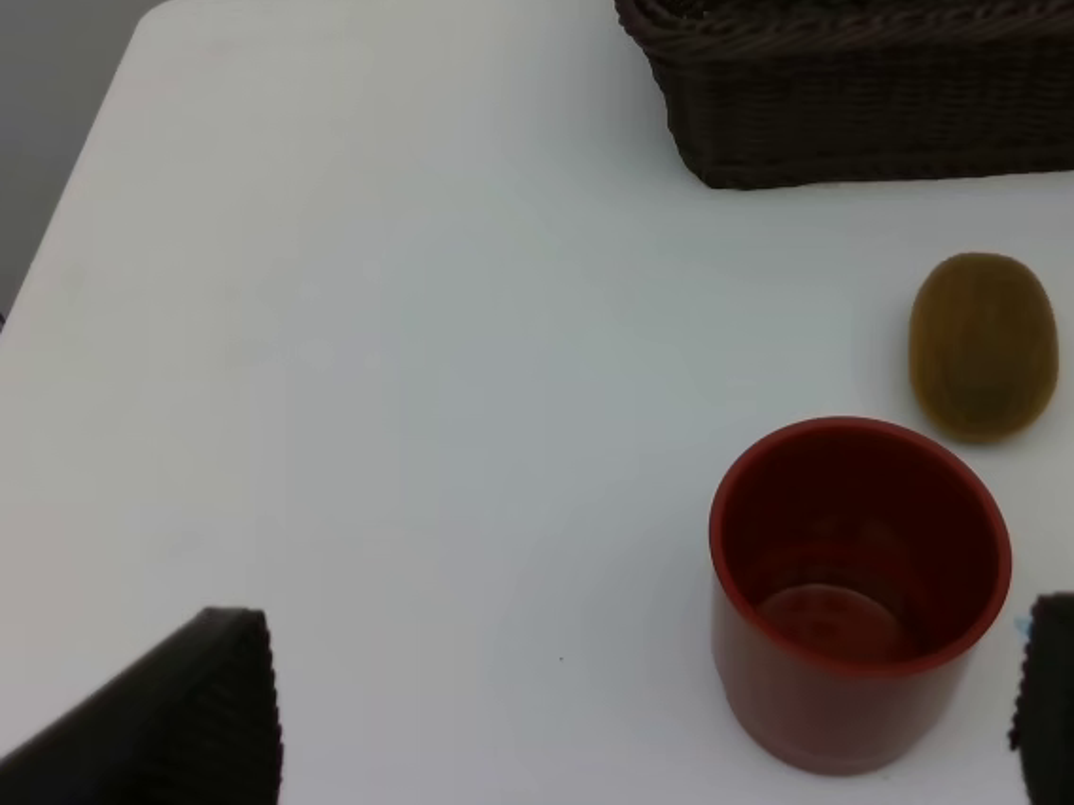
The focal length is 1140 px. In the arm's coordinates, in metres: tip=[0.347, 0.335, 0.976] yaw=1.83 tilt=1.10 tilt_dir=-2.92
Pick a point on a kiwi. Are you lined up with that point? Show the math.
Kiwi: at (982, 346)
Spot straight below the gripper: below the picture
Gap right in the picture ~ 0.153 m
Gap up in the picture ~ 0.226 m
Picture right, in the arm's axes = (cos(yaw), sin(yaw)) = (cos(1.83), sin(1.83)) = (-0.256, 0.967)
Picture up, in the arm's axes = (-sin(yaw), cos(yaw)) = (-0.967, -0.256)
Move = gap right * picture right + gap up * picture up = 0.153 * (-0.256, 0.967) + 0.226 * (-0.967, -0.256) = (-0.258, 0.090) m
Goal = tip + move = (0.347, 0.335) + (-0.258, 0.090) = (0.089, 0.425) m
Length of the move = sqrt((-0.258)**2 + 0.090**2) = 0.273 m
Lined up (within 0.02 m)? 0.273 >= 0.02, so no
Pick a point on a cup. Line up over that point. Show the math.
Cup: at (861, 588)
Spot straight below the gripper: below the picture
Gap right in the picture ~ 0.099 m
Gap up in the picture ~ 0.136 m
Picture right, in the arm's axes = (cos(yaw), sin(yaw)) = (cos(1.83), sin(1.83)) = (-0.256, 0.967)
Picture up, in the arm's axes = (-sin(yaw), cos(yaw)) = (-0.967, -0.256)
Move = gap right * picture right + gap up * picture up = 0.099 * (-0.256, 0.967) + 0.136 * (-0.967, -0.256) = (-0.157, 0.061) m
Goal = tip + move = (0.347, 0.335) + (-0.157, 0.061) = (0.190, 0.396) m
Length of the move = sqrt((-0.157)**2 + 0.061**2) = 0.168 m
Lined up to begin with (within 0.02 m)? 0.168 >= 0.02, so no
